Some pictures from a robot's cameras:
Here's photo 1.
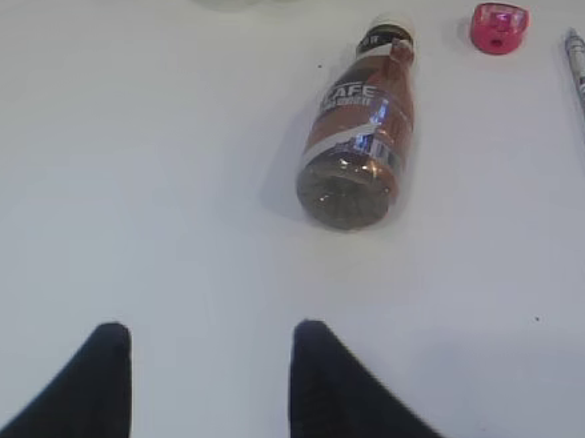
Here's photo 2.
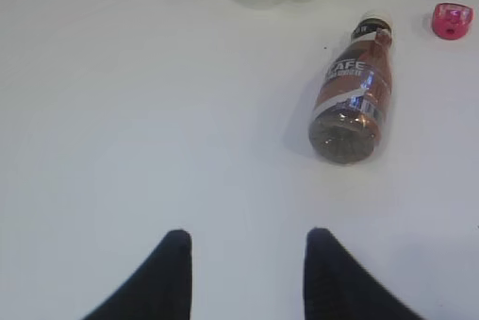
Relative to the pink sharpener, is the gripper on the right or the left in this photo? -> left
